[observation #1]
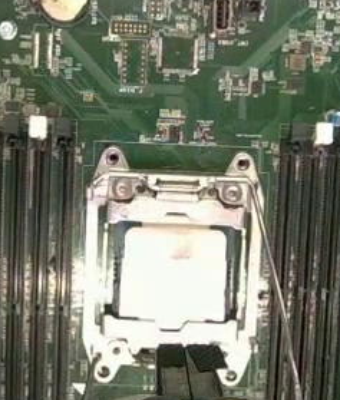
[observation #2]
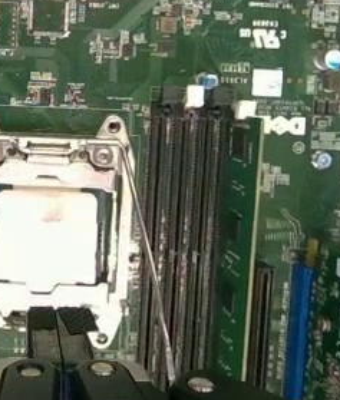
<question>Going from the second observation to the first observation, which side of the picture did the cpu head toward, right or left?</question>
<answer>Right</answer>
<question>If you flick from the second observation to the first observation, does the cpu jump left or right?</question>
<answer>Right</answer>
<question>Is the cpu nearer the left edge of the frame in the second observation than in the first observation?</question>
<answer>Yes</answer>
